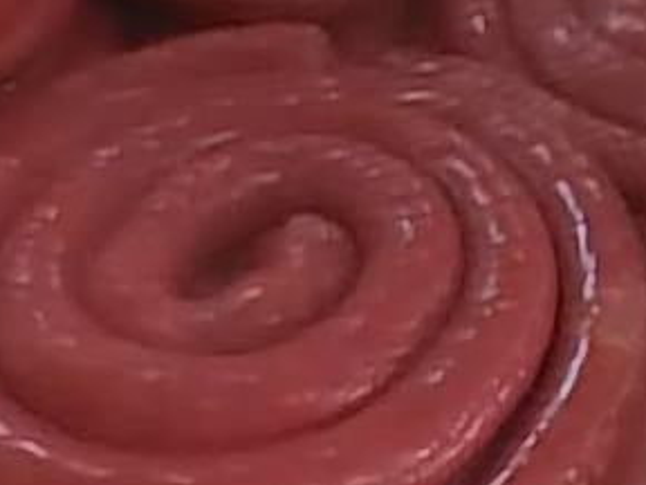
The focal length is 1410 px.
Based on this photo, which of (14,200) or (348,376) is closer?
(348,376)

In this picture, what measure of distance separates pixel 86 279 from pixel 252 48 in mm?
182

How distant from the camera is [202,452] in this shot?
475 millimetres

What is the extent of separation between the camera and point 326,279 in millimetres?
538

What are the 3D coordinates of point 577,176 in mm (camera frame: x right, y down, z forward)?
(104, -27, 573)

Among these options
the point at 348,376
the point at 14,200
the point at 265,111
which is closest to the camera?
the point at 348,376

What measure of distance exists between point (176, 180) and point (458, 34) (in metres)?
0.193

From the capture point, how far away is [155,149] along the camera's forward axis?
580mm

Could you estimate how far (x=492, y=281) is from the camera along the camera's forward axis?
20.73 inches

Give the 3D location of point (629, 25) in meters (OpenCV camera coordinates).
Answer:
(0.150, -0.106, 0.692)

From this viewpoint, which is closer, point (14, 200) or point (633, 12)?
point (14, 200)

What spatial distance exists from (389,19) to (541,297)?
254mm

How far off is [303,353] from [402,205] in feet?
0.278

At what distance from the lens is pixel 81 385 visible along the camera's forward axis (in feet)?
1.591

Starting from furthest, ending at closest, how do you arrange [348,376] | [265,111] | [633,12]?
[633,12] → [265,111] → [348,376]

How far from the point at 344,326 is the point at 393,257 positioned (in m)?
0.039

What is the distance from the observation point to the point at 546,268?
53.8cm

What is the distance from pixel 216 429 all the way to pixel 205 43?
226mm

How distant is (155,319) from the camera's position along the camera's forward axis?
0.510 meters

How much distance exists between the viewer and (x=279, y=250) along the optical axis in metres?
0.540

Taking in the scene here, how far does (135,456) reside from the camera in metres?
0.475

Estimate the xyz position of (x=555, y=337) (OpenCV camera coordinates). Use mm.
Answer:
(86, 35, 519)

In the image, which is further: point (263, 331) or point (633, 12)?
point (633, 12)
